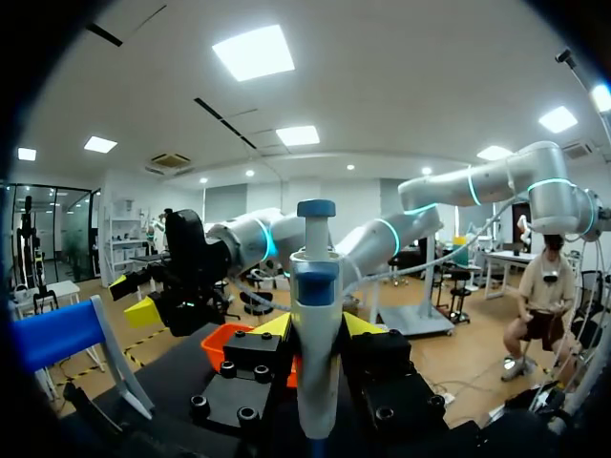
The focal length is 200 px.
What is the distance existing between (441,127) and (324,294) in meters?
3.317

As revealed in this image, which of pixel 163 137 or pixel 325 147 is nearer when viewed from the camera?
pixel 163 137

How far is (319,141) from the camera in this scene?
10.487ft

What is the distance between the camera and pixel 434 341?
1646mm

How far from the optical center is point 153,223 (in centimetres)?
201.8

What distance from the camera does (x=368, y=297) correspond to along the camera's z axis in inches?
118.75

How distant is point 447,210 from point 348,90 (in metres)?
4.725

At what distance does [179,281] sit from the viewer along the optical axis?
21.7cm

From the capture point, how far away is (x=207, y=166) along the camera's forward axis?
377.8 cm

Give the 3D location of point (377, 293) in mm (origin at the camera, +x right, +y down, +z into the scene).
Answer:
(567, 495, 1730)

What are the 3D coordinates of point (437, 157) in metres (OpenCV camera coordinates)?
(2.524, -1.665, 3.377)

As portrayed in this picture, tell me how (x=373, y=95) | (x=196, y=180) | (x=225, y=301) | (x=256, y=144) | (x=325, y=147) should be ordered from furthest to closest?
(x=196, y=180) → (x=325, y=147) → (x=256, y=144) → (x=373, y=95) → (x=225, y=301)

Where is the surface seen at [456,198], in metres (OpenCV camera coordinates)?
(0.342, -0.096, 0.396)

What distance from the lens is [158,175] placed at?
359.9cm

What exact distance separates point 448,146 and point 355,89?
2.281 meters

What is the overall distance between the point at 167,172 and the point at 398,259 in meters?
5.784

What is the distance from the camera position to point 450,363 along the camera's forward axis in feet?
4.042

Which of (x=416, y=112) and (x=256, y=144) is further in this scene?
(x=256, y=144)

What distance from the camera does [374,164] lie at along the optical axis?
158.08 inches

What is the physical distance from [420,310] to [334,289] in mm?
2499

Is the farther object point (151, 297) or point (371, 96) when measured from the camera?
point (371, 96)

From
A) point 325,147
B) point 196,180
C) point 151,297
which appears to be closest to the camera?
point 151,297

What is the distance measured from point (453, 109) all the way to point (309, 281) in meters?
2.892
